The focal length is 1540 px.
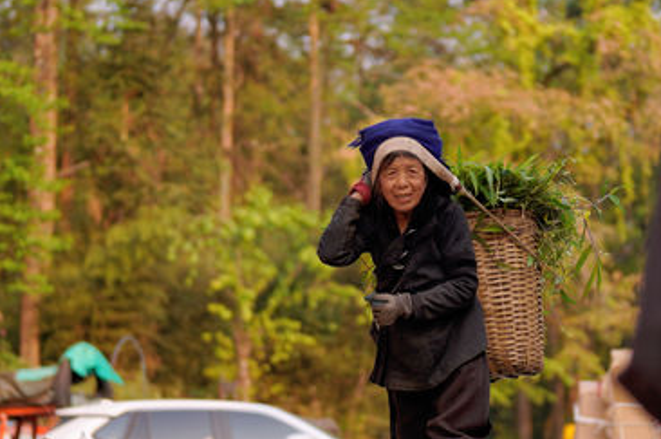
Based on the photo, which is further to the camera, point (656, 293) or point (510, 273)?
point (510, 273)

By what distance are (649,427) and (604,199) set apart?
22.8 ft

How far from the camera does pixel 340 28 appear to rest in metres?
39.4

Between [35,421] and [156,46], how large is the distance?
70.9 feet

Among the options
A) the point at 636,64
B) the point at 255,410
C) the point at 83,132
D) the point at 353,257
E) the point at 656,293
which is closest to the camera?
the point at 656,293

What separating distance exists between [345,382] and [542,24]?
39.0ft

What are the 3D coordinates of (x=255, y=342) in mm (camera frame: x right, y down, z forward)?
(-1696, 2783, 35118)

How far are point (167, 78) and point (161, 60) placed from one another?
60cm

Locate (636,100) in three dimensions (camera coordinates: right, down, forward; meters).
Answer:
(6.55, -2.55, 32.82)

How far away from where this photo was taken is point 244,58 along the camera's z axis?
41418 millimetres

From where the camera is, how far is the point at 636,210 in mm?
41935

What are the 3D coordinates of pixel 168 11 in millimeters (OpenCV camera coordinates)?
(-4335, -5575, 41576)

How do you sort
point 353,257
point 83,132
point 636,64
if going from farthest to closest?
1. point 83,132
2. point 636,64
3. point 353,257

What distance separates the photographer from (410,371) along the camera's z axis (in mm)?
6178

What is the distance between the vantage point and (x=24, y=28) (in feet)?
107

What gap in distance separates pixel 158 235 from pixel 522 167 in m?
30.1

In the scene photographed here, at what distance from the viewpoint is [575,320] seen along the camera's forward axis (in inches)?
1346

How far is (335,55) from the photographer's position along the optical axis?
42.3 meters

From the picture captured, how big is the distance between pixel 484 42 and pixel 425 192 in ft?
98.9

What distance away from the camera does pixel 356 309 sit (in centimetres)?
3896

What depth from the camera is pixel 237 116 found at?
42255mm

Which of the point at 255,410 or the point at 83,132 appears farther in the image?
the point at 83,132

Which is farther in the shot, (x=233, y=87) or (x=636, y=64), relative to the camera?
(x=233, y=87)
